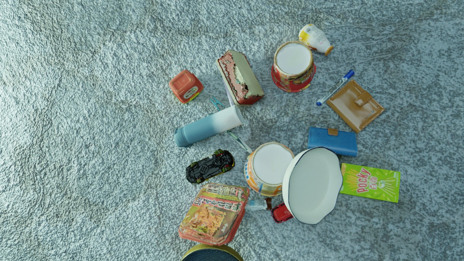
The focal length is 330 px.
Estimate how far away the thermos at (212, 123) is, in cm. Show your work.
Opposite edges: (174, 141), (240, 113)
True size across the line of sight ≈ 22.0 cm
Size in the image = √((240 - 174)² + (141 - 113)²) = 72 px
Distance from the camera = focal length × true size / size in the image = 330 × 22.0 / 72 = 100.8 cm
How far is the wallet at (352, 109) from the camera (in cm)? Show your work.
Opposite edges: (339, 89), (371, 122)
True size across the line of sight ≈ 13.2 cm
Size in the image = √((371 - 339)² + (122 - 89)²) = 46 px
Distance from the camera = focal length × true size / size in the image = 330 × 13.2 / 46 = 94.7 cm
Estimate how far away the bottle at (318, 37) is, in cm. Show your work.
Opposite edges: (301, 28), (331, 50)
True size across the line of sight ≈ 11.3 cm
Size in the image = √((331 - 301)² + (50 - 28)²) = 37 px
Distance from the camera = focal length × true size / size in the image = 330 × 11.3 / 37 = 100.8 cm
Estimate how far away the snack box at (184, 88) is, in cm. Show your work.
Opposite edges: (176, 75), (195, 97)
True size across the line of sight ≈ 9.1 cm
Size in the image = √((195 - 176)² + (97 - 75)²) = 29 px
Distance from the camera = focal length × true size / size in the image = 330 × 9.1 / 29 = 103.6 cm
